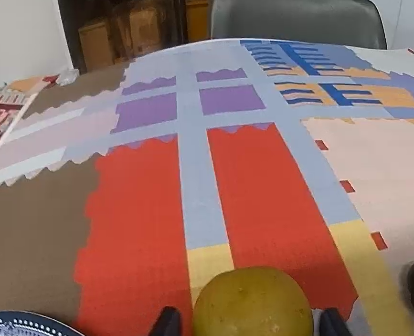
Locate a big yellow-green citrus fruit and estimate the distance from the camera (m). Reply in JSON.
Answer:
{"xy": [253, 330], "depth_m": 0.082}

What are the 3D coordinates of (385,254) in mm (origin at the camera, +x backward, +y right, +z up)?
(-143, 104, -47)

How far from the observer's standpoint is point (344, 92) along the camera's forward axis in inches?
12.14

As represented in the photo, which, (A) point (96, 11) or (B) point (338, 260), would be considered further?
(A) point (96, 11)

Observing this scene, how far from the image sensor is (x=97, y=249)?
169 mm

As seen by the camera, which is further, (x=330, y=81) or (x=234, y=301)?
(x=330, y=81)

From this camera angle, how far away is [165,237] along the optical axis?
6.71 inches

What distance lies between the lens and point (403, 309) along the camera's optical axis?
0.12 metres

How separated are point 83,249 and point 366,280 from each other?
0.17 meters

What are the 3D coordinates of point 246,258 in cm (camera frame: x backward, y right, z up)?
(-15.3, 2.1, -4.9)

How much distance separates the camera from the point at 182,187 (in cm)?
20.2

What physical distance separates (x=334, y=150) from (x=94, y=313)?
207 millimetres

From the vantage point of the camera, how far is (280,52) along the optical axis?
0.43m

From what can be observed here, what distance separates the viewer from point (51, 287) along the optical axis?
5.95 inches

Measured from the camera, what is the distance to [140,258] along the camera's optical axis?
0.16 meters

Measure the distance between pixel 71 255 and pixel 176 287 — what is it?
2.97 inches

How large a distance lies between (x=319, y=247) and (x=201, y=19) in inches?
39.46

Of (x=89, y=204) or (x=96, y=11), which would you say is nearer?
(x=89, y=204)
